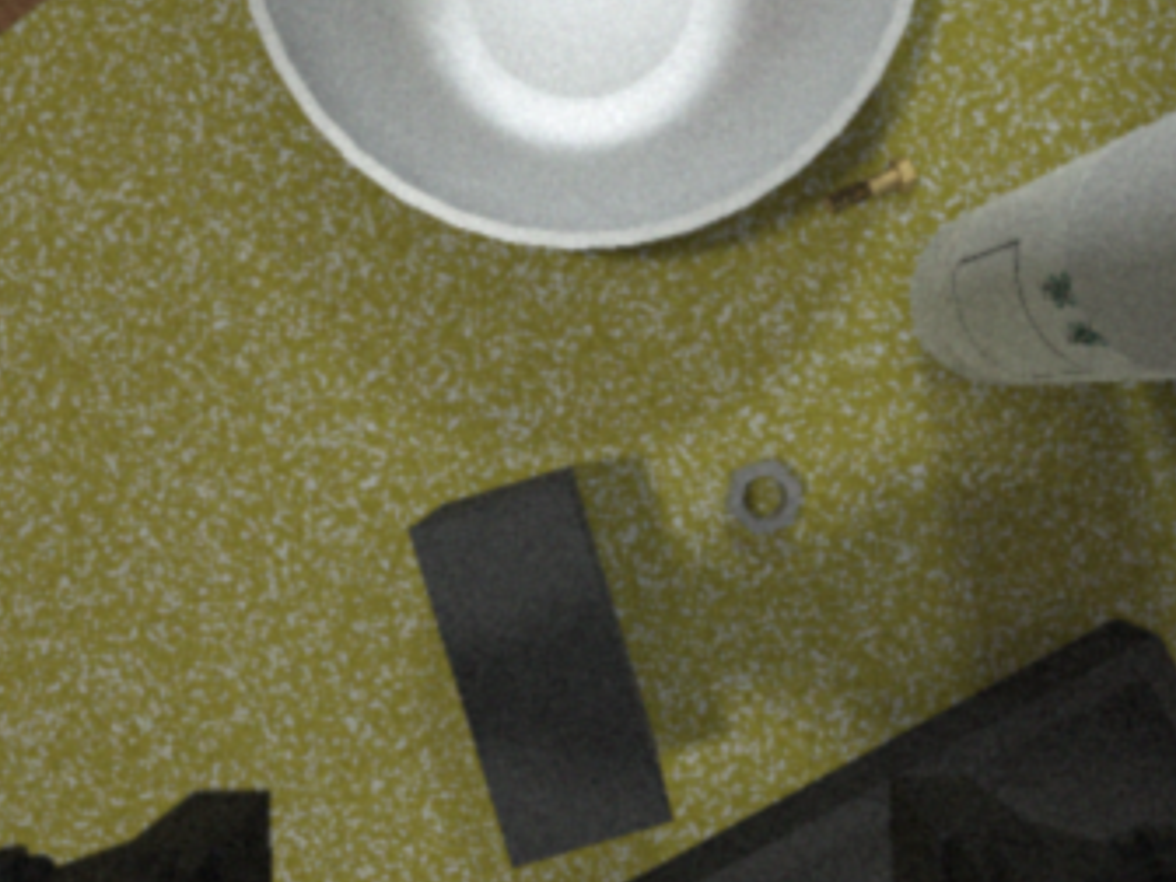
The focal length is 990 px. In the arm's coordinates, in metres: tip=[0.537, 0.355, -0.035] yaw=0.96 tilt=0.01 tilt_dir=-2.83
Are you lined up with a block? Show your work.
Block: at (540, 666)
Spot straight below the gripper: (580, 701)
Offset right in the image: about -0.008 m
Offset up in the image: about 0.006 m
Image right, in the arm's axes = (cos(yaw), sin(yaw)) = (cos(0.96), sin(0.96)) = (0.574, 0.819)
Image up, in the arm's axes = (-sin(yaw), cos(yaw)) = (-0.819, 0.574)
Move = offset right * image right + offset up * image up = -0.008 * (0.574, 0.819) + 0.006 * (-0.819, 0.574) = (-0.010, -0.003) m
Goal = tip + move = (0.537, 0.355) + (-0.010, -0.003) = (0.527, 0.352) m
Length of the move = sqrt((-0.010)^2 + (-0.003)^2) = 0.010 m
Lined up (within 0.02 m)? 0.010 < 0.02, so yes
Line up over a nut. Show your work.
Nut: at (778, 512)
Spot straight below the gripper: (580, 701)
Offset right in the image: about 0.049 m
Offset up in the image: about 0.032 m
Image right, in the arm's axes = (cos(yaw), sin(yaw)) = (cos(0.96), sin(0.96)) = (0.574, 0.819)
Image up, in the arm's axes = (-sin(yaw), cos(yaw)) = (-0.819, 0.574)
Move = offset right * image right + offset up * image up = 0.049 * (0.574, 0.819) + 0.032 * (-0.819, 0.574) = (0.002, 0.058) m
Goal = tip + move = (0.537, 0.355) + (0.002, 0.058) = (0.539, 0.413) m
Length of the move = sqrt(0.002^2 + 0.058^2) = 0.058 m
Lined up before moving (within 0.02 m)? 0.058 >= 0.02, so no
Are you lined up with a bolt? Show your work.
Bolt: at (876, 183)
Spot straight below the gripper: (580, 701)
Offset right in the image: about 0.073 m
Offset up in the image: about 0.110 m
Image right, in the arm's axes = (cos(yaw), sin(yaw)) = (cos(0.96), sin(0.96)) = (0.574, 0.819)
Image up, in the arm's axes = (-sin(yaw), cos(yaw)) = (-0.819, 0.574)
Move = offset right * image right + offset up * image up = 0.073 * (0.574, 0.819) + 0.110 * (-0.819, 0.574) = (-0.048, 0.123) m
Goal = tip + move = (0.537, 0.355) + (-0.048, 0.123) = (0.489, 0.478) m
Length of the move = sqrt((-0.048)^2 + 0.123^2) = 0.132 m
Lined up (within 0.02 m)? 0.132 >= 0.02, so no
